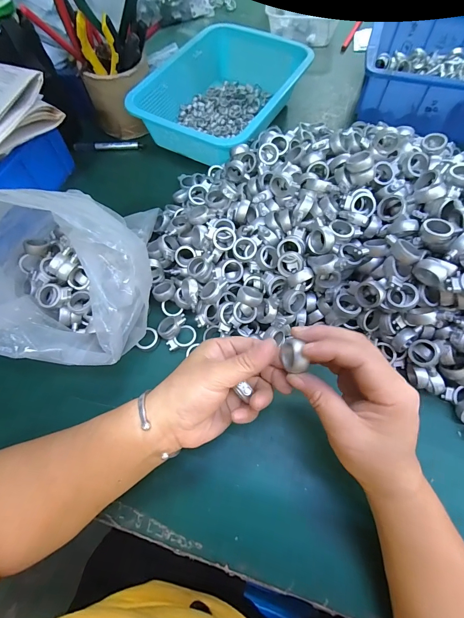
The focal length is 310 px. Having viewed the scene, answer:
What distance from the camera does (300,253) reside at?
310 millimetres

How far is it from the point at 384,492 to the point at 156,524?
194 millimetres

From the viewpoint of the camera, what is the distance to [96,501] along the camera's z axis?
0.240 meters

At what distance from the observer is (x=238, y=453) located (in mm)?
296

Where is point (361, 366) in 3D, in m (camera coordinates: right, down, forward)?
(0.086, 0.038, 0.204)

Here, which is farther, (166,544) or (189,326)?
(189,326)

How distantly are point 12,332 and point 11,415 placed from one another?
0.347ft

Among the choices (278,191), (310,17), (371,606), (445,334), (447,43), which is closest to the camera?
(371,606)

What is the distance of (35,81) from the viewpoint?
333 millimetres

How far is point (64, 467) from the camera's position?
23.0 centimetres

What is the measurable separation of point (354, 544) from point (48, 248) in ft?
1.376

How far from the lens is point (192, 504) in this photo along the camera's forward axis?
0.913 feet

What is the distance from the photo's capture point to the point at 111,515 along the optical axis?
27.6 cm

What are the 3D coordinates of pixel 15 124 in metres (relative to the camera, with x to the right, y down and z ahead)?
(-0.234, -0.200, 0.331)

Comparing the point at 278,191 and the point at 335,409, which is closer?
the point at 335,409

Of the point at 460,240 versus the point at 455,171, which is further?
the point at 455,171

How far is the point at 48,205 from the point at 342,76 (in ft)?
1.984

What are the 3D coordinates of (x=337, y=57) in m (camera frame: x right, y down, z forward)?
(0.204, -0.486, 0.591)

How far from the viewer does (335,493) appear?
0.280m

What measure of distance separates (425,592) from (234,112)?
0.604 m

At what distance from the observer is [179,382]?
23.7 cm

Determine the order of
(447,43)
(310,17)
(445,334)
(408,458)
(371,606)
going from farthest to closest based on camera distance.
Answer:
(310,17) > (447,43) > (445,334) > (371,606) > (408,458)

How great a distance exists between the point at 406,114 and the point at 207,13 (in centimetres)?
49.4
